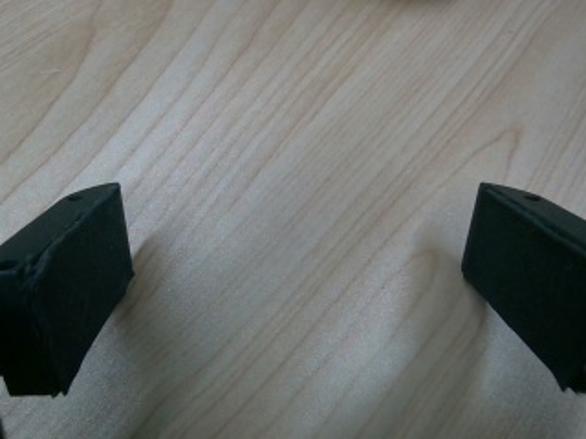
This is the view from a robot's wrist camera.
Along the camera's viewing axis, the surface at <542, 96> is 0.132 meters out.
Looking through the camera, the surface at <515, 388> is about 0.097 meters away.
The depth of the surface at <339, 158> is 0.118 meters.
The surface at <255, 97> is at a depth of 0.125 meters.
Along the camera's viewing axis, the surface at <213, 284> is 0.102 meters out.
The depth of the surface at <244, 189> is 0.112 meters.
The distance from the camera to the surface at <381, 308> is 0.102 meters.
